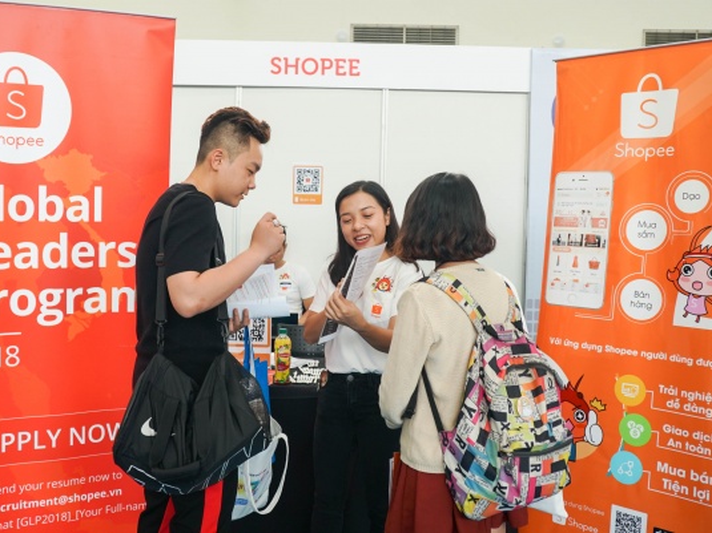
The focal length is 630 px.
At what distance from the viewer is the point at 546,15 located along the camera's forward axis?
5900mm

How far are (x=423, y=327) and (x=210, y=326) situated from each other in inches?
19.9

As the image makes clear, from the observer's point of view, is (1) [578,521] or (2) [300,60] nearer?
(1) [578,521]

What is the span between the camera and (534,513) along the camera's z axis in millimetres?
2505

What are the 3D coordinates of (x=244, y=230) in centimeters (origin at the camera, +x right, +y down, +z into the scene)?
(-78, -25, 439)

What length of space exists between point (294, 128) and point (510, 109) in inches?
56.9

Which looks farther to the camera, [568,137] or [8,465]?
[568,137]

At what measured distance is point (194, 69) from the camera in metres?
4.17

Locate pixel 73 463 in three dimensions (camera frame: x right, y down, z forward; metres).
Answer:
(-0.96, 0.67, 2.14)

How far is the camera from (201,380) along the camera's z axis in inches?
57.8

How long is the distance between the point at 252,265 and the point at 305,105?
299cm

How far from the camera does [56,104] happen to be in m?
2.06

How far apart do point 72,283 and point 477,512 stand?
1.47 meters

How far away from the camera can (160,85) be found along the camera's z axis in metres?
2.19

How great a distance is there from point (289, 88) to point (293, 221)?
89 centimetres

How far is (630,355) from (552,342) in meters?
0.30

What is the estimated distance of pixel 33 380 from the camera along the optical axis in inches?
81.5

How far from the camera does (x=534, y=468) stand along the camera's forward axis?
1457 millimetres

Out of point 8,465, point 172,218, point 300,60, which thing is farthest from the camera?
point 300,60

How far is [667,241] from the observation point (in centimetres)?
227

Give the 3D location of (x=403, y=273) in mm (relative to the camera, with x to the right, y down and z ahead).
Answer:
(167, 23, 2218)

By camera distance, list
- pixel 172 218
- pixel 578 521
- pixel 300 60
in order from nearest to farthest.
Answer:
1. pixel 172 218
2. pixel 578 521
3. pixel 300 60

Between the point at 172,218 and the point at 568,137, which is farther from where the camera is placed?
the point at 568,137
